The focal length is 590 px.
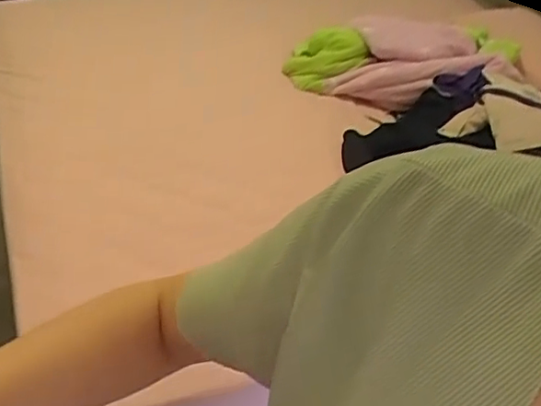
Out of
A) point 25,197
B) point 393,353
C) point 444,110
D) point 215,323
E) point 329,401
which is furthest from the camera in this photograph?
point 25,197

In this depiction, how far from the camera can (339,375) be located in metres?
0.27

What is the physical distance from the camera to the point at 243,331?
36.8 centimetres

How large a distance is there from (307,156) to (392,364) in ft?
4.72

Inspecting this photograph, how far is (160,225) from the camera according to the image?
1.40 meters

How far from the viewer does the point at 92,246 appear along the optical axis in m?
1.33

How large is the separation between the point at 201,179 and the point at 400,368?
1.20 meters

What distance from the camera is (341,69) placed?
169.8 centimetres

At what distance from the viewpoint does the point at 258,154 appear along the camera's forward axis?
1.55 metres

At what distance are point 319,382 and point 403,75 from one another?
1514mm

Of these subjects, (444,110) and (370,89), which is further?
(370,89)

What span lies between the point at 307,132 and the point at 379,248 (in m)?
1.38

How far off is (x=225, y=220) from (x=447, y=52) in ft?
2.74

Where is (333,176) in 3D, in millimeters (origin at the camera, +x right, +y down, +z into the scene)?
(188, -80, 1758)

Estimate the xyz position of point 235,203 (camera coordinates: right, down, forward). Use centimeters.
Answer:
(-8.8, 0.0, 151.1)

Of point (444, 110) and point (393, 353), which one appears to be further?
point (444, 110)

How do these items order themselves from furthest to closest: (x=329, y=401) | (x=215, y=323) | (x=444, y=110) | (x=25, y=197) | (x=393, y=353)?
(x=25, y=197) → (x=444, y=110) → (x=215, y=323) → (x=329, y=401) → (x=393, y=353)

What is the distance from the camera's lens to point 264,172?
1.58m

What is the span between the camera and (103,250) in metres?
1.34

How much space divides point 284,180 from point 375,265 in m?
1.39

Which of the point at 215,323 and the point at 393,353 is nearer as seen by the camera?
the point at 393,353

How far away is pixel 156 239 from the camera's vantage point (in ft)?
4.62

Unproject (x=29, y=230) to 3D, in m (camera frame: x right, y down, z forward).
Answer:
(-0.526, 0.060, 1.287)
